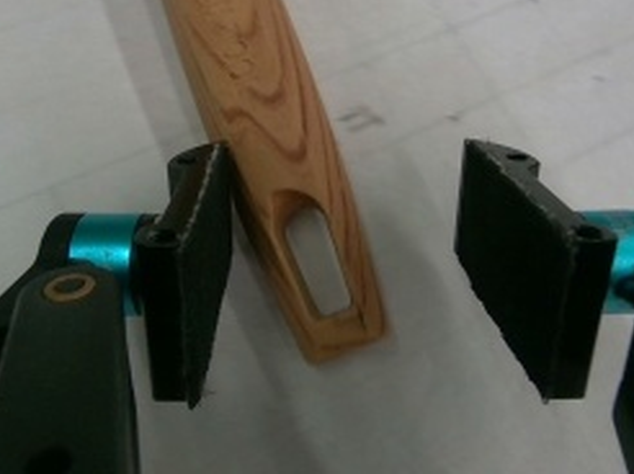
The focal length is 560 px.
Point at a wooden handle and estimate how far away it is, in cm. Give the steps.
Position in the image: (253, 83)
Edges: (201, 116), (310, 75)
Apparent size = sqrt((310 - 201)^2 + (116 - 75)^2) = 116 px
True size ≈ 2.0 cm
Depth = focal length * true size / apparent size = 560 * 2.0 / 116 = 9.7 cm
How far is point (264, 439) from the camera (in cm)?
9.7
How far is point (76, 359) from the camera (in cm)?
5.3
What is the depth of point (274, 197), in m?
0.09
